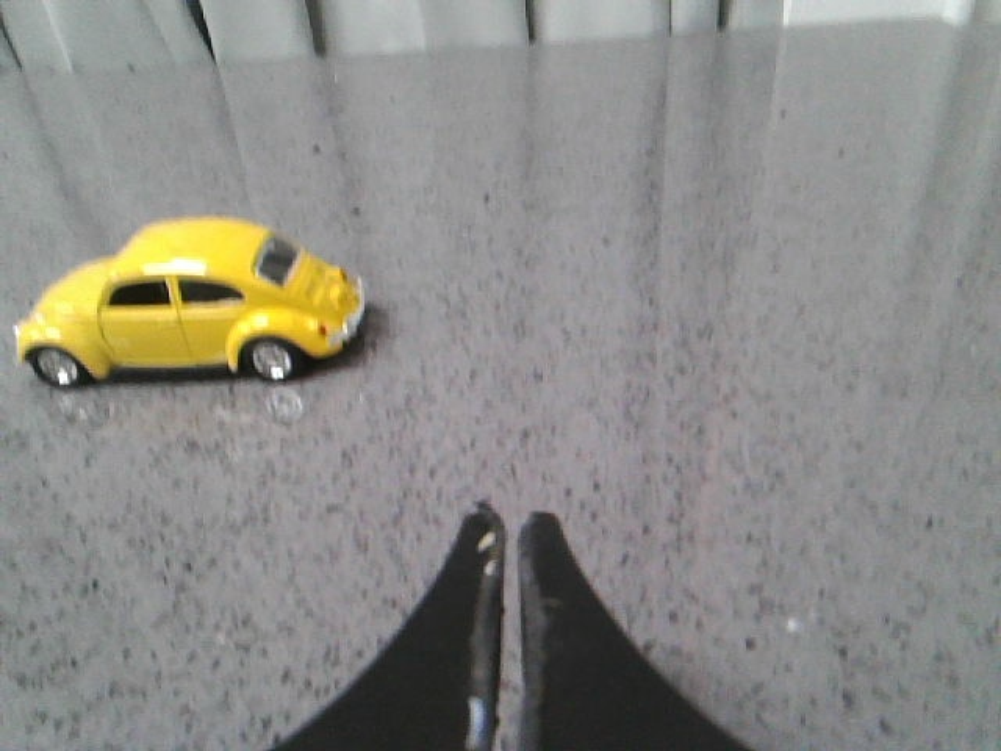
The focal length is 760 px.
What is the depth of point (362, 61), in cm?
57.7
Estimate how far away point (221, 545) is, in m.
0.190
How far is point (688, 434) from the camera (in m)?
0.213
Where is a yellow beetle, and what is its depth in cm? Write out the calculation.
Pixel: (204, 290)
Edges: (186, 218), (191, 366)
Apparent size = √((191 − 186)² + (366 − 218)²) = 148 px
Real size ≈ 4.9 cm
Depth = focal length × real size ÷ apparent size = 760 × 4.9 ÷ 148 = 25.2 cm
